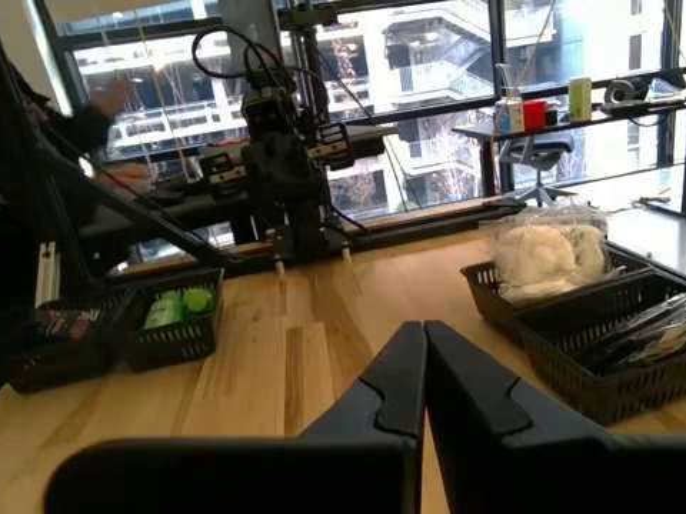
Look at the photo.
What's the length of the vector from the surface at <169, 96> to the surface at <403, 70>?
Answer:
1.75 m
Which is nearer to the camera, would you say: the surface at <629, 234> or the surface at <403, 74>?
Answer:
the surface at <629, 234>
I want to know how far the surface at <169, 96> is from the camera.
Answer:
3.55 m
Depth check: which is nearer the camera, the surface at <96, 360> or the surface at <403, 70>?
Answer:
the surface at <96, 360>
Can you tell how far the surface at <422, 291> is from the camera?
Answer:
0.58 m
